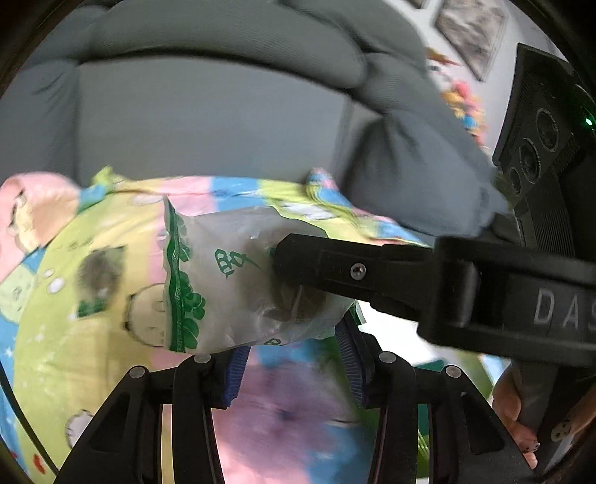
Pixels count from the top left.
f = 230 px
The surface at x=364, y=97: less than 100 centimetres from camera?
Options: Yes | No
Yes
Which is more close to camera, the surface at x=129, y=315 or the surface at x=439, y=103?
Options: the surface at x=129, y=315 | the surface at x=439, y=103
the surface at x=129, y=315
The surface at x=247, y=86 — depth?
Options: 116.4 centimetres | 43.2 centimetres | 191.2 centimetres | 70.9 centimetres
43.2 centimetres
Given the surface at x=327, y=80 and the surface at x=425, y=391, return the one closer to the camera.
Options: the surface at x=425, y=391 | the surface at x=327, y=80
the surface at x=425, y=391
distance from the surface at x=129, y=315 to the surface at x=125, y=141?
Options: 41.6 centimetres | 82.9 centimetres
41.6 centimetres
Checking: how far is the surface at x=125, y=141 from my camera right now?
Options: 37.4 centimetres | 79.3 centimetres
37.4 centimetres
